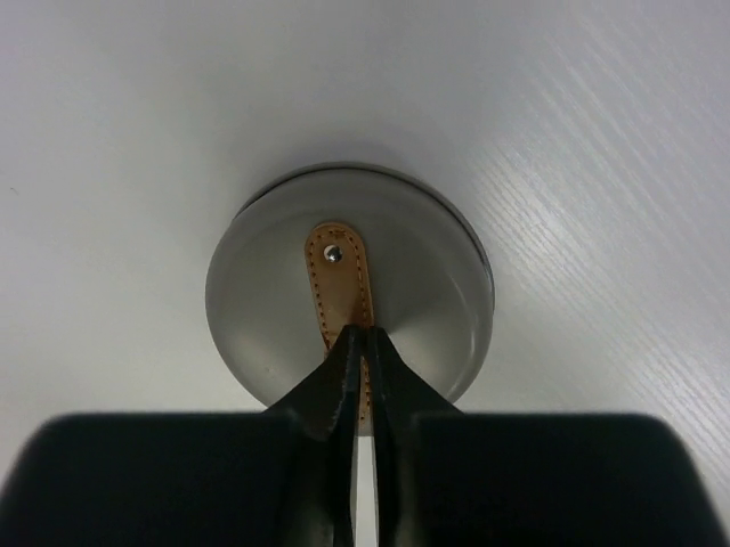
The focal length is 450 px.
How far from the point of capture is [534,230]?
0.156m

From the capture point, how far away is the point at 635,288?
0.527 ft

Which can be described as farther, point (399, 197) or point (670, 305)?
point (670, 305)

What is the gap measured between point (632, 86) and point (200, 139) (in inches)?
5.58

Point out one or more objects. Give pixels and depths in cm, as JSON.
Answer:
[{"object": "flat grey lid", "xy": [422, 275], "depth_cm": 14.5}]

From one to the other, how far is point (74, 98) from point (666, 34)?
0.631 ft

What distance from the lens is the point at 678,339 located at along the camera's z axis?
0.547 feet

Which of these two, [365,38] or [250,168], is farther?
[250,168]

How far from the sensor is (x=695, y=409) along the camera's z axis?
179mm

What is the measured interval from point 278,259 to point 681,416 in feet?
0.570

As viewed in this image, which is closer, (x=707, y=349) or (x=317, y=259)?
(x=317, y=259)

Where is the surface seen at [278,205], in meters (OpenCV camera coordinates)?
(-0.029, -0.024, 0.145)

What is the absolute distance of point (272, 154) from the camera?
156 millimetres

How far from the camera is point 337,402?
8.4cm

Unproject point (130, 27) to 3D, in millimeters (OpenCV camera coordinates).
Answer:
(-78, -82, 144)

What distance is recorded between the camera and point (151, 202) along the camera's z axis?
0.171 metres

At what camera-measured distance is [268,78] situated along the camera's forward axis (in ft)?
0.477

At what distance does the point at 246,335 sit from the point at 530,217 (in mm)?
111
